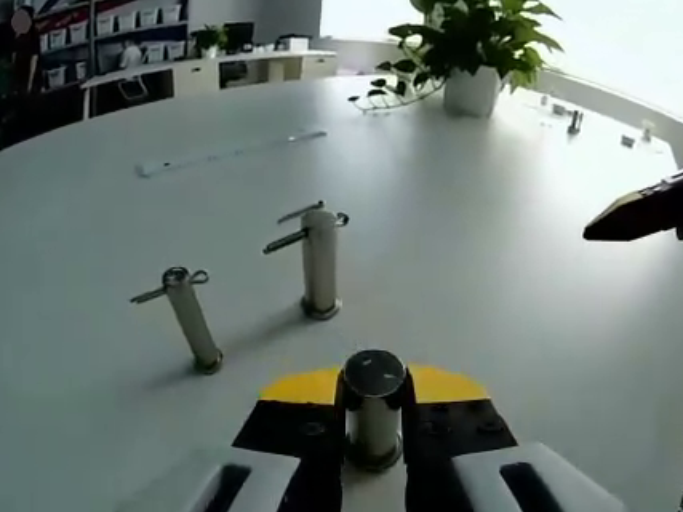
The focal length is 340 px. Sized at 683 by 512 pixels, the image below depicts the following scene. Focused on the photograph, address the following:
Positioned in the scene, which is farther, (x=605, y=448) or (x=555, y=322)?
(x=555, y=322)

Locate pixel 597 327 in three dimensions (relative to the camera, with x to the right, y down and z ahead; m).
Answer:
(0.185, 0.058, 0.193)

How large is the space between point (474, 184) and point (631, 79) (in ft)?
6.93

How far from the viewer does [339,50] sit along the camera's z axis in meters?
3.49

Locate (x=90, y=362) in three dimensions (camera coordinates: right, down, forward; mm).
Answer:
(-155, 70, 160)

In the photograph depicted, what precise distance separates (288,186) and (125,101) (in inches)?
182.47

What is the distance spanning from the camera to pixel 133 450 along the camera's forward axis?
0.12 meters

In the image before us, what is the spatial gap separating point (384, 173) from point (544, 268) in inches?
8.54

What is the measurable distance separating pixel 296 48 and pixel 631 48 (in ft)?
10.96

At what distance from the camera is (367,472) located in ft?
0.43

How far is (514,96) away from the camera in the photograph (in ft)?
3.76

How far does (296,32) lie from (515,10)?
15.012 ft

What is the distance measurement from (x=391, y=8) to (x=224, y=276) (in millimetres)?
3572

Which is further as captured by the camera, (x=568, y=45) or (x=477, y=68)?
(x=568, y=45)

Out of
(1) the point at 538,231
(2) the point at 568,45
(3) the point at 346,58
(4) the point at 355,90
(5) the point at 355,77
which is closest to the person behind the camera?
(1) the point at 538,231

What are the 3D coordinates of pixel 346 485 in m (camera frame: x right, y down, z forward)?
(0.000, 0.102, 0.125)

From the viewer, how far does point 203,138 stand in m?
0.49

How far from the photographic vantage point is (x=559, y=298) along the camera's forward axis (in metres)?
0.22

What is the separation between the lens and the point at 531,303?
21.8 centimetres

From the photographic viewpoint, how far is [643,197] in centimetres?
14.2

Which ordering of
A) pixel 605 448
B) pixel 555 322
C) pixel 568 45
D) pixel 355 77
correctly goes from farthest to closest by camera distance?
1. pixel 568 45
2. pixel 355 77
3. pixel 555 322
4. pixel 605 448

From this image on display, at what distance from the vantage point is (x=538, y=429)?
0.14 meters

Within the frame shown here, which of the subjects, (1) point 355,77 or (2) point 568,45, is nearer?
(1) point 355,77
